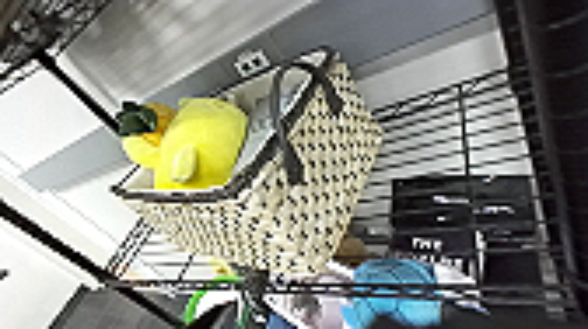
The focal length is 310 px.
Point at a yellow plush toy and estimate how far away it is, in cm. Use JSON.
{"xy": [194, 159], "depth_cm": 49.2}
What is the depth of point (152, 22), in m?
0.648
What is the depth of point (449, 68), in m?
0.524
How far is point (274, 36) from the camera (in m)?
0.535
